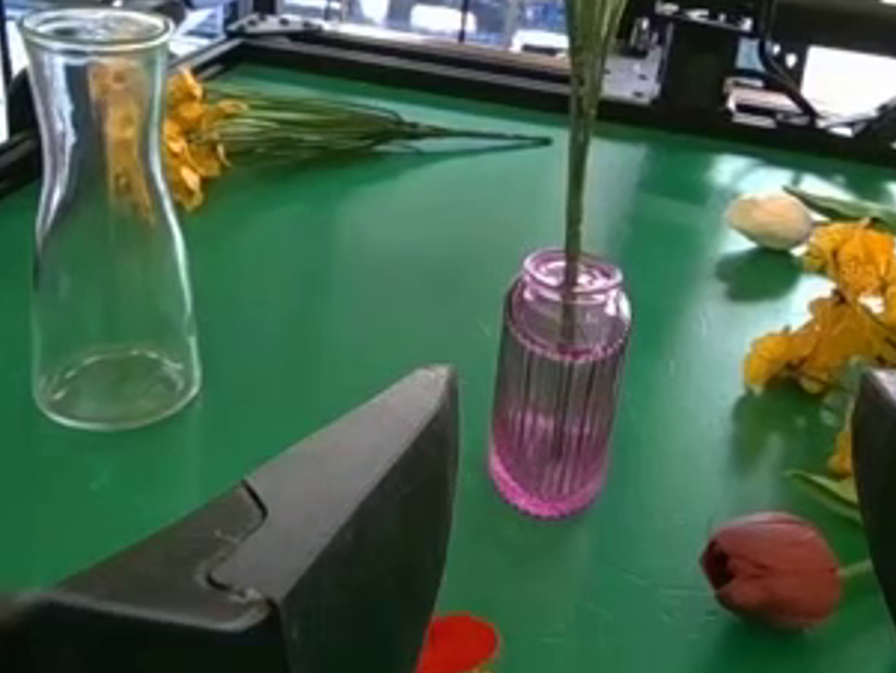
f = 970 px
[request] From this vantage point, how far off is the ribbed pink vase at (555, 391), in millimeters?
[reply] 303 mm
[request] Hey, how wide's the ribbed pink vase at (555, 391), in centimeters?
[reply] 3.9 cm
